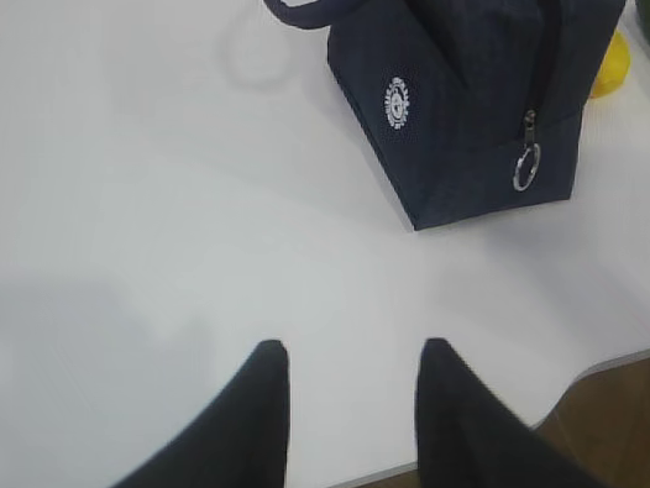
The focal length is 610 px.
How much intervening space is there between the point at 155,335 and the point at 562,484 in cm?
36.9

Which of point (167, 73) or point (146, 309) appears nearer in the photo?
point (146, 309)

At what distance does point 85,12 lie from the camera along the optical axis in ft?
2.062

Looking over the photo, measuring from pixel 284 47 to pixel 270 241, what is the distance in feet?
0.747

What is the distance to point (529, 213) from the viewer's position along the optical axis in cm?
45.5

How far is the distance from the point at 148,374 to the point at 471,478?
13.73 inches

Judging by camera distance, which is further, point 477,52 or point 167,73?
point 167,73

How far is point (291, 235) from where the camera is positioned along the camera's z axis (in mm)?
453

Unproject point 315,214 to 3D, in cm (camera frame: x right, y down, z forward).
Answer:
(-0.7, -2.3, 46.3)

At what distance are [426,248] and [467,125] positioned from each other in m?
0.108

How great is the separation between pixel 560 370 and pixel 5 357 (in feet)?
1.165

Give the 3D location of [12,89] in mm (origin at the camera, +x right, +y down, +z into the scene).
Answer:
(-283, -141, 560)

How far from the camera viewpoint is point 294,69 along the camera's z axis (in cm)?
56.0

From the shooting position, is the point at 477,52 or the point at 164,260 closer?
the point at 477,52

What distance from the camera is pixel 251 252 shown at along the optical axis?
445 millimetres

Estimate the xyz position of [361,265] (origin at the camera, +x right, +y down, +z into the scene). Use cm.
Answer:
(2.6, 1.5, 43.5)

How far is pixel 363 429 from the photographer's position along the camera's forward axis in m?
0.365

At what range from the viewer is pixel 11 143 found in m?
0.519

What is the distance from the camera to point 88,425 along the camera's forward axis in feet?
1.242

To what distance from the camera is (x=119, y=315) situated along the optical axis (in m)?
0.422

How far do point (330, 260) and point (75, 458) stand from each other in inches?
7.90
